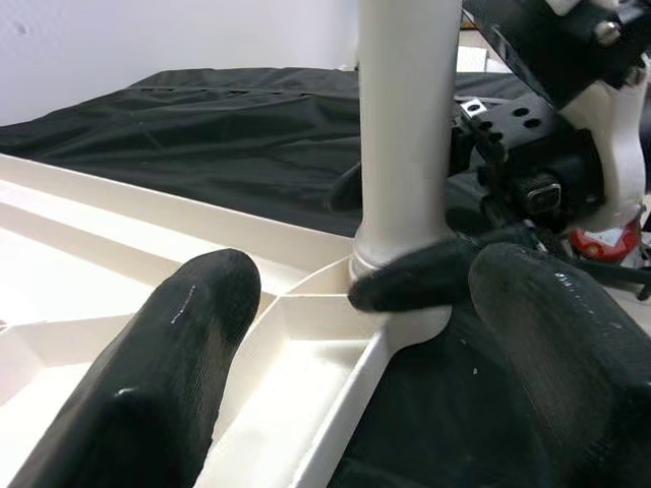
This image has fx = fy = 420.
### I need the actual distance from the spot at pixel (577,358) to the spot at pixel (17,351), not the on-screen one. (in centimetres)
23.5

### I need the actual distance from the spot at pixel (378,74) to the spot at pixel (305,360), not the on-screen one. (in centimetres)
12.5

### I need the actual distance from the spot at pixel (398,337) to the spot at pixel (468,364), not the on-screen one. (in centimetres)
3.7

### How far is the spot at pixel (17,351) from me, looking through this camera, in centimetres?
19.8

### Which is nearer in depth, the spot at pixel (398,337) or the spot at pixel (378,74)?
spot at pixel (378,74)

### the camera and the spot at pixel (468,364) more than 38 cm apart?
nope

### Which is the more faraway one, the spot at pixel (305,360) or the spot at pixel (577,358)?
spot at pixel (305,360)

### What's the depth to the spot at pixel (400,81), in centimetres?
14.6

